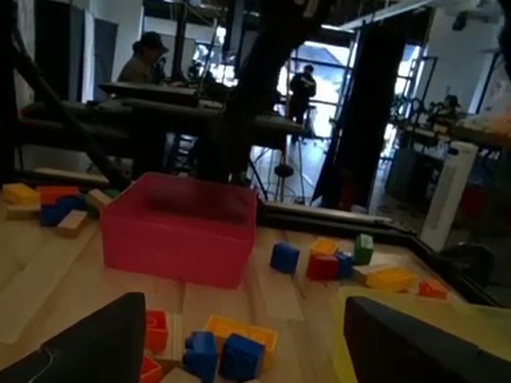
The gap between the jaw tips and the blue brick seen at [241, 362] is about 260 millimetres.
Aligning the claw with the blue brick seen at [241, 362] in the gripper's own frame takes 15 millimetres to the right and 164 millimetres down.
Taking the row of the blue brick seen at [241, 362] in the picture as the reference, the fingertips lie above it.
